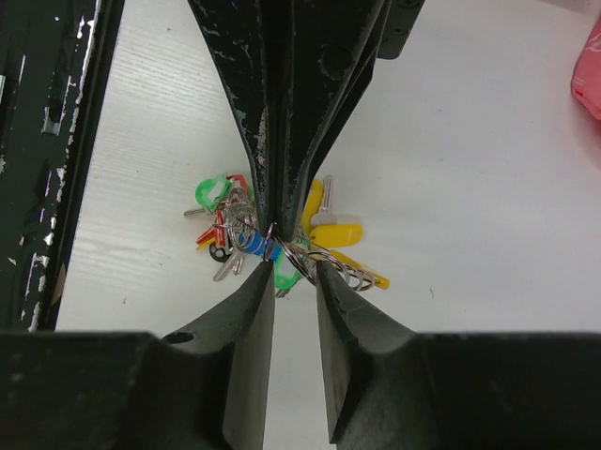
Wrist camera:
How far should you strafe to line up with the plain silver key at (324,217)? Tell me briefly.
2.2 centimeters right, more or less.
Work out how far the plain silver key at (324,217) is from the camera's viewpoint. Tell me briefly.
Roughly 30.8 centimeters.
